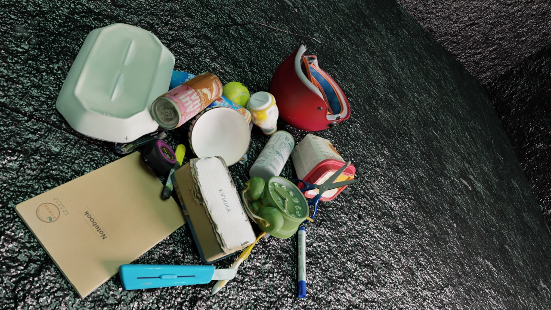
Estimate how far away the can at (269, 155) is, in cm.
85.3
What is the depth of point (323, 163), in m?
0.855
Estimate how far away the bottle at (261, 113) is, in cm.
87.8
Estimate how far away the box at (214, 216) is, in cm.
66.6
